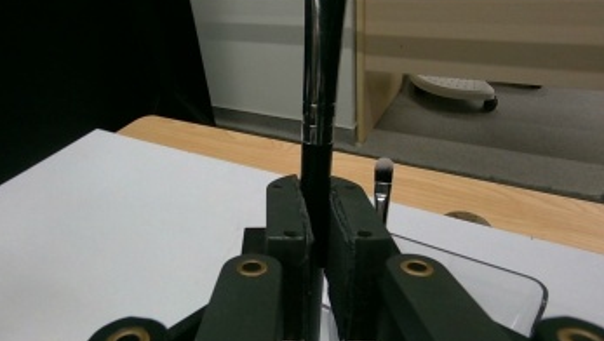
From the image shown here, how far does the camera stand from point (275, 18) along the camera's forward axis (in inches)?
58.37

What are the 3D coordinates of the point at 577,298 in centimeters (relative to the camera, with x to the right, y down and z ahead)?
(20.0, 9.4, 28.5)

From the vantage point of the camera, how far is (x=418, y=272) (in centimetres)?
6.8

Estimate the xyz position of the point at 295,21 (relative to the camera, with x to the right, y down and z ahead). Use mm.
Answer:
(-29, -564, 1457)

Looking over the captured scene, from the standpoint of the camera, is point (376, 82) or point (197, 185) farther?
point (376, 82)

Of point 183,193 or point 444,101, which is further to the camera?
point 444,101

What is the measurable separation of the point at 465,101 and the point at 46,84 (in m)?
1.737

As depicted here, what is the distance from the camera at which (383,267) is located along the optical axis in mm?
70

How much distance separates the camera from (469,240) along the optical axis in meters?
0.338

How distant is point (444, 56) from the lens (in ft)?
4.354

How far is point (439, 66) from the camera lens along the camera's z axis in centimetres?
135.5

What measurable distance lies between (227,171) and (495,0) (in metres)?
1.094

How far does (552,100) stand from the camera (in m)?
1.798

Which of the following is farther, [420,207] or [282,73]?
[282,73]

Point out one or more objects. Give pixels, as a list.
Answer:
- slim black-handled brush (319, 106)

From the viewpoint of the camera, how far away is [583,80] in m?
1.180

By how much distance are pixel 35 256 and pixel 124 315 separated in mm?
138

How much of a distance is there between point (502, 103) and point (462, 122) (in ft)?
0.885
